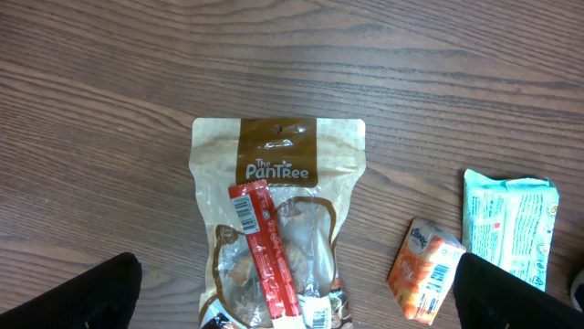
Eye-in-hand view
### Point (308, 100) is how far from the camera (centimetres)?
26.9

### Give me the range from the camera to point (413, 181). Answer in centimetres.
28.1

### Please verify whether the lens is less than 20 cm from point (507, 236).
No.

### How far is point (374, 172) located from point (568, 217) (centimetres)?
19.7

### What's the depth to point (374, 172) (centimetres)?
27.9

